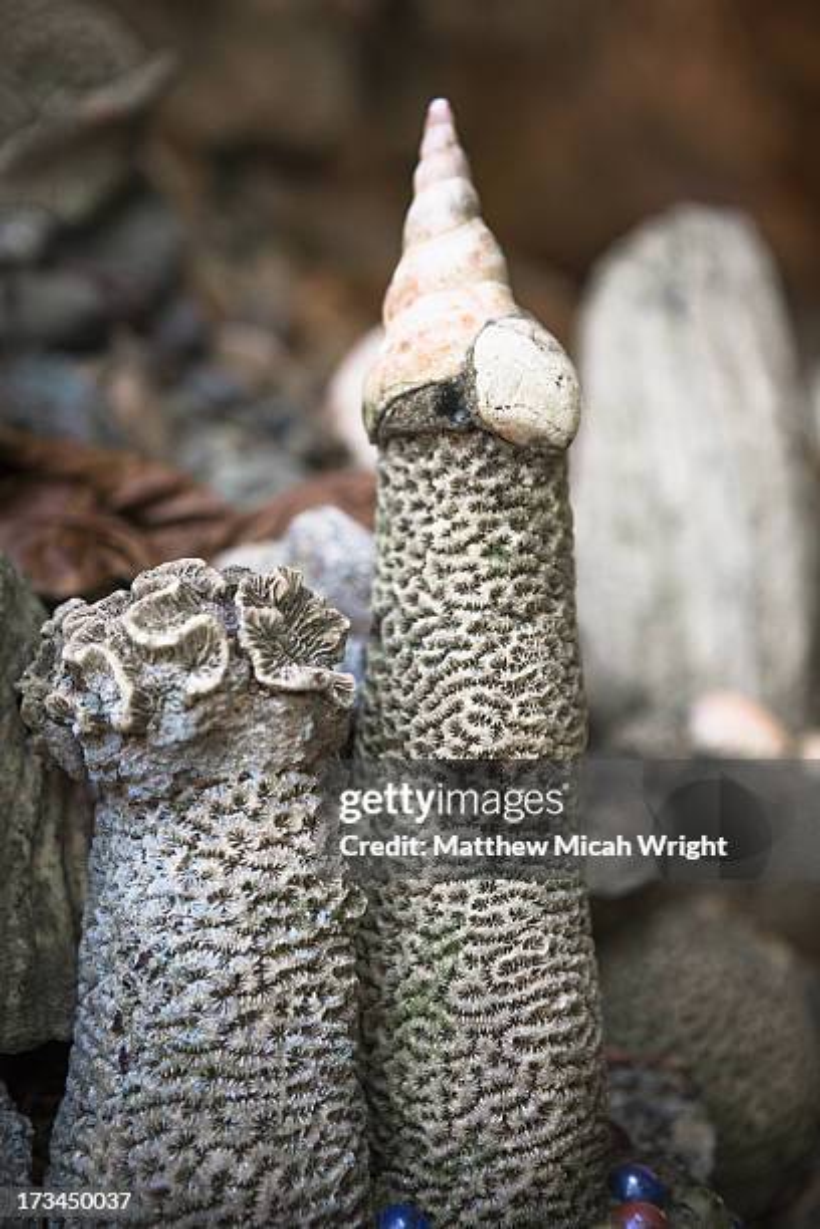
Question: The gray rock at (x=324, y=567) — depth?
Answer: In this image, the depth of the gray rock at (x=324, y=567) is roughly 58.8 centimeters.

